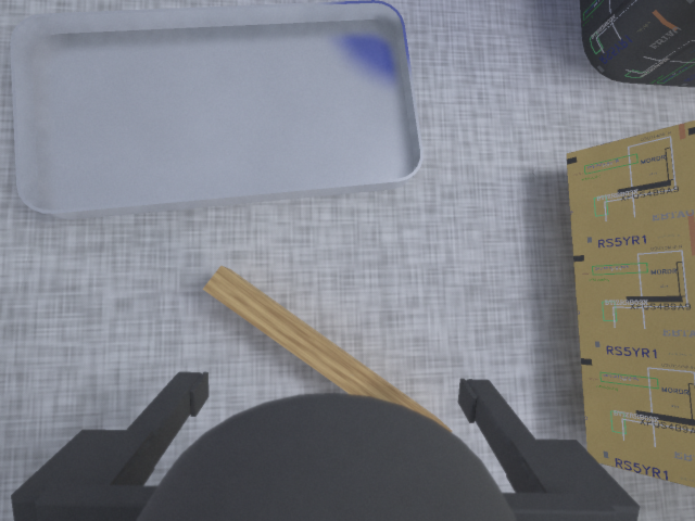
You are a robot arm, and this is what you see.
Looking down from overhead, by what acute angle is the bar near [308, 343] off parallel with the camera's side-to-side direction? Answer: 35°
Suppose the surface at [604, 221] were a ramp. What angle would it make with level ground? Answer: 53°
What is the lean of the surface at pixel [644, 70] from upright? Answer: 0°
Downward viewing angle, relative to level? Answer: 82°
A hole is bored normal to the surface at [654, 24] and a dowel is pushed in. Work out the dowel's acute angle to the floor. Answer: 0°
